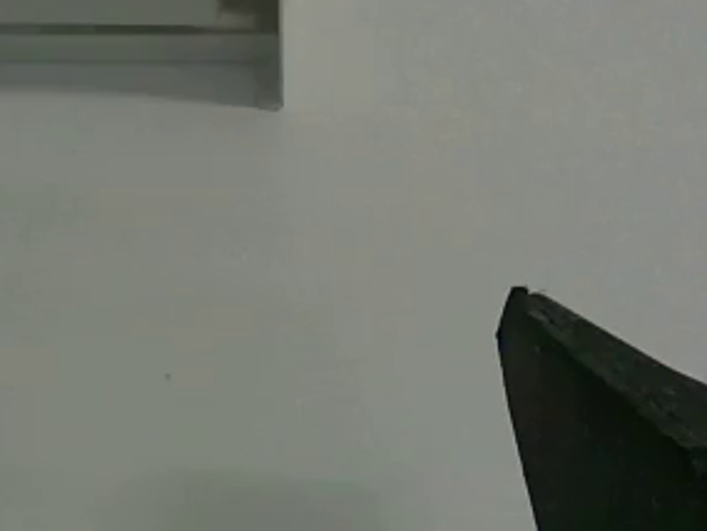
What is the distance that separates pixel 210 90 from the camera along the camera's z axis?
280mm

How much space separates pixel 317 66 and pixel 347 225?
56 millimetres

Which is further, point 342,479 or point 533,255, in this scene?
point 533,255

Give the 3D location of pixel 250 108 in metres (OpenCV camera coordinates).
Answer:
(-0.030, -0.045, 0.278)

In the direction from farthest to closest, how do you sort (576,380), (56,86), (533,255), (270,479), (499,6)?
(499,6) > (56,86) > (533,255) > (270,479) > (576,380)

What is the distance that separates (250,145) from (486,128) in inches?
2.63

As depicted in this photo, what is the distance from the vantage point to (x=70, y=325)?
0.24 m

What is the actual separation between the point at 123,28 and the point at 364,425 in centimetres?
13.0

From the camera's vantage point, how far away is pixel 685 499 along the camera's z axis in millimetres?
90

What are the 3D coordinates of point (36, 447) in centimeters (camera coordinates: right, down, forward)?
(-7.5, 4.3, 22.7)

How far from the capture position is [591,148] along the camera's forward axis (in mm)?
275

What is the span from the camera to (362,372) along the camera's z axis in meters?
0.24

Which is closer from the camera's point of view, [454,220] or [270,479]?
[270,479]

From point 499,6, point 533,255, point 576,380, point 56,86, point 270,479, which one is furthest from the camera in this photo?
point 499,6

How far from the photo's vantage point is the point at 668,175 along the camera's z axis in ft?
0.89

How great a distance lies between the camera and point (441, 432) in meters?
0.23

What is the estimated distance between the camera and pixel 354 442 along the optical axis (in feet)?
0.76

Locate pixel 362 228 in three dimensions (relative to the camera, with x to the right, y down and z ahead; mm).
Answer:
(2, -10, 260)

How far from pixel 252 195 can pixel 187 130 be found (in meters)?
0.03

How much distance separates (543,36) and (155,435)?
0.16 meters

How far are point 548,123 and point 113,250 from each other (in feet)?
0.41

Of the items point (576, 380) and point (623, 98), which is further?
point (623, 98)

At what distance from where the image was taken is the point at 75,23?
26.7 cm
